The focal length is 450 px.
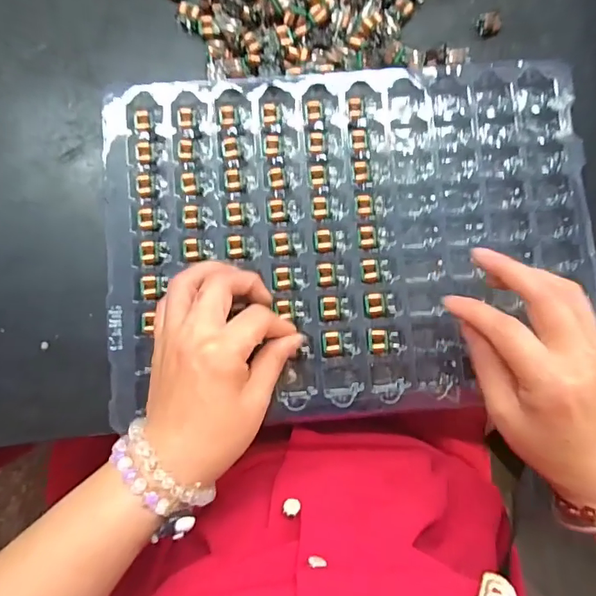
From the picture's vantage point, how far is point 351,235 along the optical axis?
310mm

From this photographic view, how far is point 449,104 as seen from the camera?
1.039 ft

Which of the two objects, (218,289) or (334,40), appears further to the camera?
(334,40)

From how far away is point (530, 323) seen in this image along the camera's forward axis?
0.244 meters

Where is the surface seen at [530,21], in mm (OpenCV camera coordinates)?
(180, -214, 336)

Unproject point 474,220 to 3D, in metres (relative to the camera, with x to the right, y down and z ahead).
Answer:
(0.124, -0.055, 0.311)

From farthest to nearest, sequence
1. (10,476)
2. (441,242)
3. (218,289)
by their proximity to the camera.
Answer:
1. (10,476)
2. (441,242)
3. (218,289)

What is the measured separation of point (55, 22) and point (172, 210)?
177 millimetres

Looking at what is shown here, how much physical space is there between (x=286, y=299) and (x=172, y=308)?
0.256 ft

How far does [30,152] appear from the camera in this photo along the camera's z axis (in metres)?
0.327

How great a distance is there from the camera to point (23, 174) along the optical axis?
0.325m

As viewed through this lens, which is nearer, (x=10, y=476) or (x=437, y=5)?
(x=437, y=5)

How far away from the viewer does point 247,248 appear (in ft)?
1.027

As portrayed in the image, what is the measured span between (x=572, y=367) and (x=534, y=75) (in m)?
0.214

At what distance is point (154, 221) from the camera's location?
0.312 m

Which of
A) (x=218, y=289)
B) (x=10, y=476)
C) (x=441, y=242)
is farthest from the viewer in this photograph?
(x=10, y=476)

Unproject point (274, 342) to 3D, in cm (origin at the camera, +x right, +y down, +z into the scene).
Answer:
(-1.5, 2.8, 28.3)

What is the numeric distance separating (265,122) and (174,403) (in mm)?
201

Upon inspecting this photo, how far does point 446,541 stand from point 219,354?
0.641 ft

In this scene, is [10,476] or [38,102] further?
[10,476]

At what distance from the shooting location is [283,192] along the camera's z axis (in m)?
0.316

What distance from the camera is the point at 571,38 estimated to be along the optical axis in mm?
331

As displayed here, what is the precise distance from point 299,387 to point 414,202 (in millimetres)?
156
